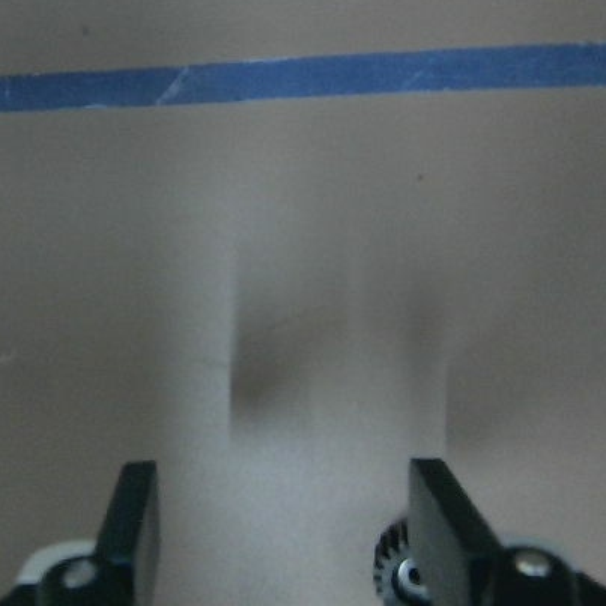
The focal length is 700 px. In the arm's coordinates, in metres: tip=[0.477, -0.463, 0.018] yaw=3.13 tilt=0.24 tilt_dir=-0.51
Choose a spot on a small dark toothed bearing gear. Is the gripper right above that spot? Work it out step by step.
Small dark toothed bearing gear: at (399, 584)
Spot straight below the gripper: (295, 464)
Gap right in the picture ~ 0.026 m
Gap up in the picture ~ -0.028 m
Picture right, in the arm's axes = (cos(yaw), sin(yaw)) = (cos(3.13), sin(3.13)) = (-1.000, 0.012)
Picture up, in the arm's axes = (-sin(yaw), cos(yaw)) = (-0.012, -1.000)
Move = gap right * picture right + gap up * picture up = 0.026 * (-1.000, 0.012) + (-0.028) * (-0.012, -1.000) = (-0.026, 0.028) m
Target = tip + move = (0.477, -0.463) + (-0.026, 0.028) = (0.451, -0.435) m
Length of the move = sqrt((-0.026)**2 + 0.028**2) = 0.038 m
Lined up (within 0.02 m)? 0.038 >= 0.02, so no
